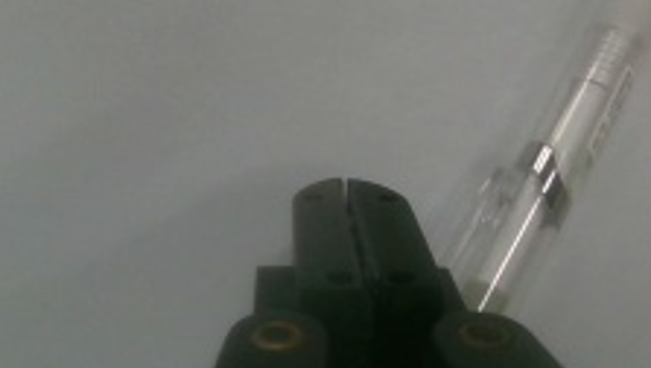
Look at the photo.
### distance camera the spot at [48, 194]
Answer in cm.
11.3cm.

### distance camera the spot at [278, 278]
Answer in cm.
8.6cm.

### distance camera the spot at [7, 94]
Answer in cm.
11.9cm.

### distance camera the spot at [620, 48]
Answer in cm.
13.6cm.

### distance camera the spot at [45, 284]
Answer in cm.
10.7cm.

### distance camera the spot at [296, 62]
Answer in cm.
12.7cm.

